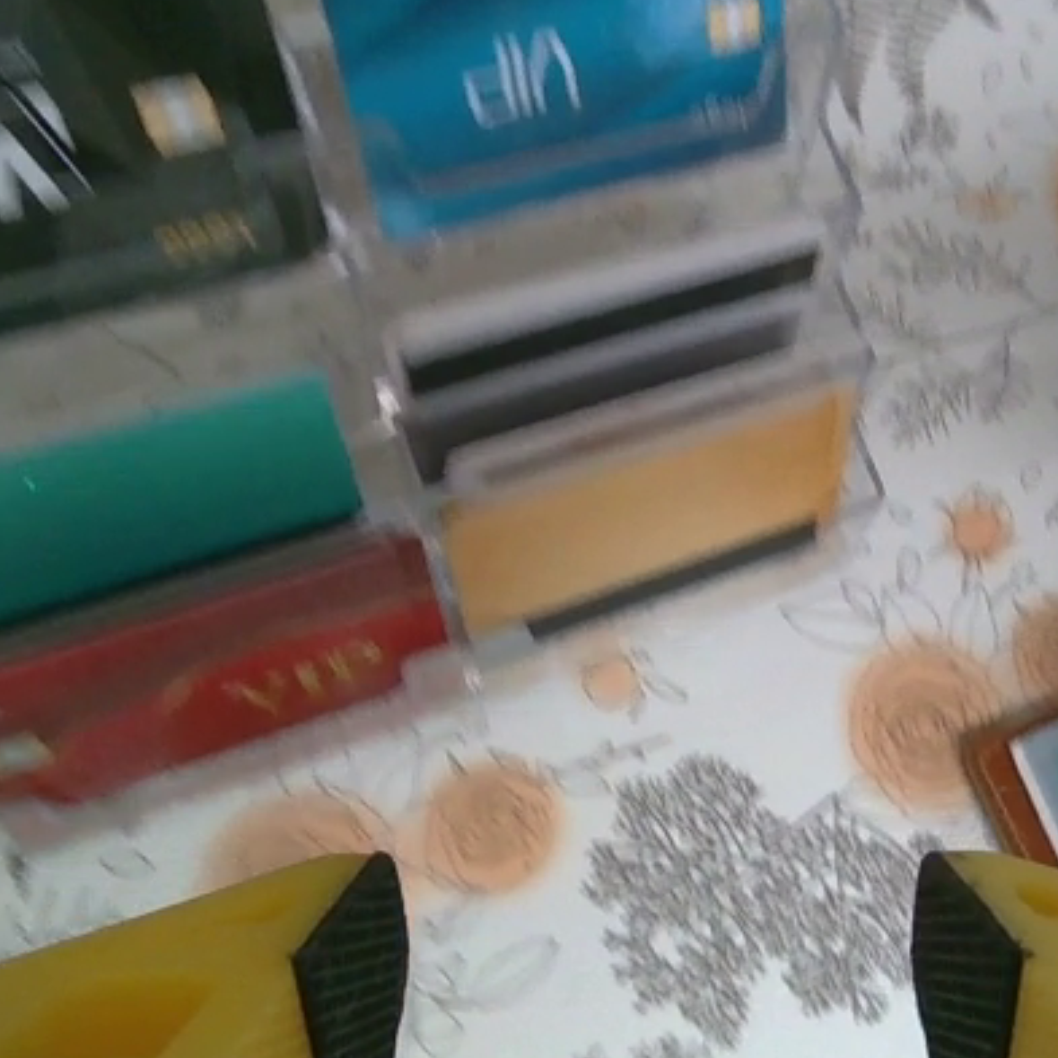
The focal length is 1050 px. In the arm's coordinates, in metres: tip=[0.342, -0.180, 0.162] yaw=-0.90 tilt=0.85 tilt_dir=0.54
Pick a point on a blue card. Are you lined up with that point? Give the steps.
Blue card: pixel (550, 44)
Spot straight below the gripper: (554, 928)
Gap right in the picture ≈ -0.011 m
Gap up in the picture ≈ 0.144 m
Picture right, in the arm's axes = (cos(yaw), sin(yaw)) = (cos(-0.90), sin(-0.90)) = (0.622, -0.783)
Picture up, in the arm's axes = (-sin(yaw), cos(yaw)) = (0.783, 0.622)
Move = gap right × picture right + gap up × picture up = -0.011 × (0.622, -0.783) + 0.144 × (0.783, 0.622) = (0.106, 0.098) m
New position = tip + move = (0.342, -0.180) + (0.106, 0.098) = (0.448, -0.082) m
Length of the move = √(0.106² + 0.098²) = 0.144 m
Lined up (within 0.02 m)? 0.144 ≥ 0.02, so no
